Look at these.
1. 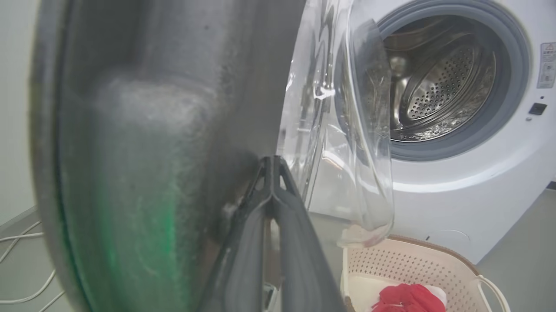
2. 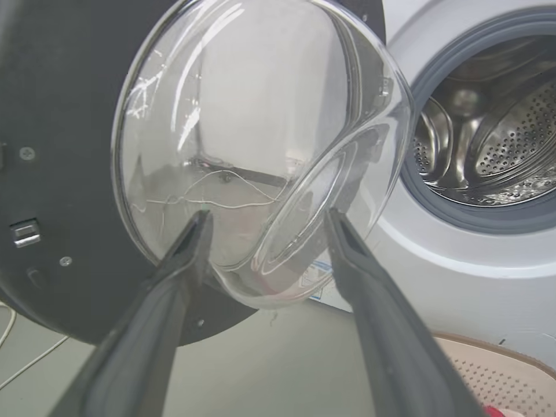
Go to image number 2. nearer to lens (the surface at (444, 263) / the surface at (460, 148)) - the surface at (444, 263)
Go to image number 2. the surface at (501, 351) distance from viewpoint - 0.496 m
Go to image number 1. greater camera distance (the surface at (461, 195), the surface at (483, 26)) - the surface at (461, 195)
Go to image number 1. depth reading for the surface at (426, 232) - 0.591 m
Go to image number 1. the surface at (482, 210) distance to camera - 0.505 m
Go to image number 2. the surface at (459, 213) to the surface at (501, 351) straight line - 0.253 m
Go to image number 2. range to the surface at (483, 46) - 0.388 m
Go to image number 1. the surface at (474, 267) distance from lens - 0.450 m
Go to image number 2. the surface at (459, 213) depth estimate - 0.513 m
